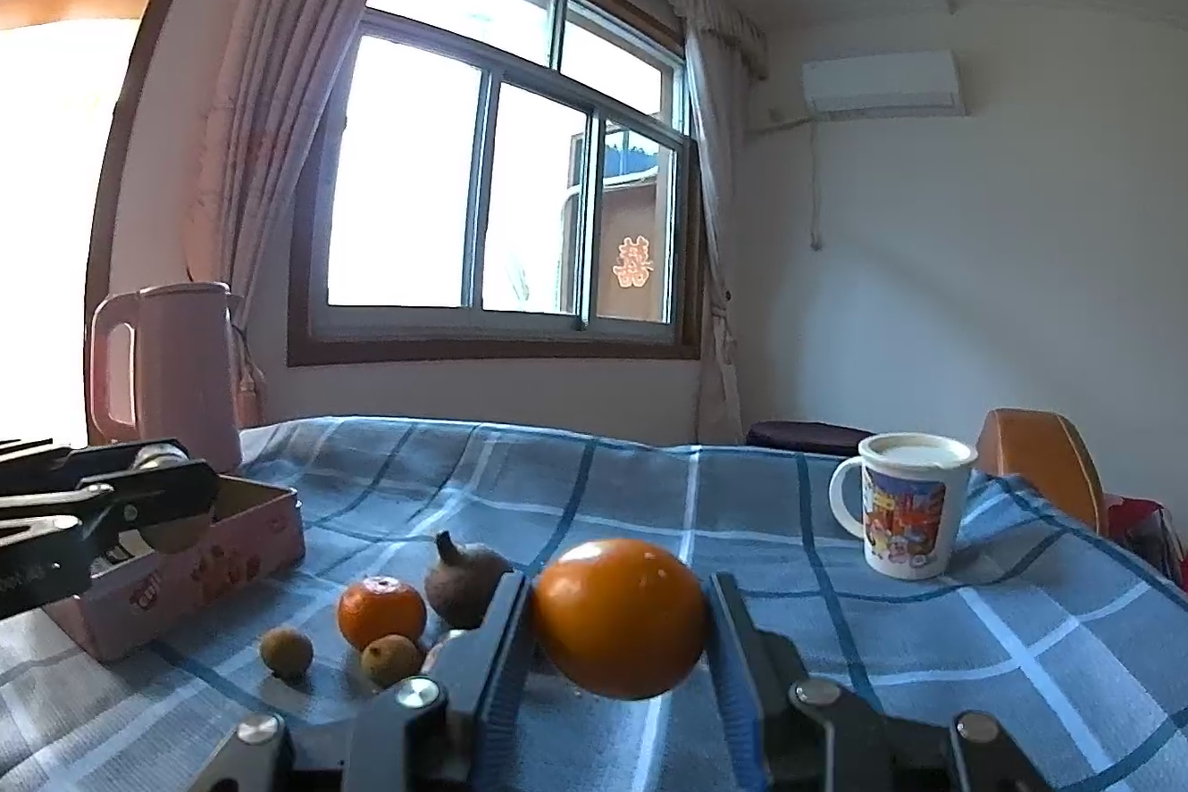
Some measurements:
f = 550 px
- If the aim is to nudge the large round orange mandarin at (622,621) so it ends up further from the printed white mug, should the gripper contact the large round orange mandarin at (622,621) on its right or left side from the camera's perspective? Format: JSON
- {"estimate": "right"}
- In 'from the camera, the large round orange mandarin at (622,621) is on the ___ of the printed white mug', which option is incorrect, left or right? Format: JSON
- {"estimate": "right"}
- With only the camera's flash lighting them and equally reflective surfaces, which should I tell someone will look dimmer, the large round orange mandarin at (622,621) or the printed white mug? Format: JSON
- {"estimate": "the printed white mug"}
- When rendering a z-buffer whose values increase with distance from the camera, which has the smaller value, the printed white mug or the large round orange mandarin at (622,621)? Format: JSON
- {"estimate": "the large round orange mandarin"}
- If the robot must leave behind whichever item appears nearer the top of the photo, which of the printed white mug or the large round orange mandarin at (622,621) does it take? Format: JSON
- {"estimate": "the large round orange mandarin"}
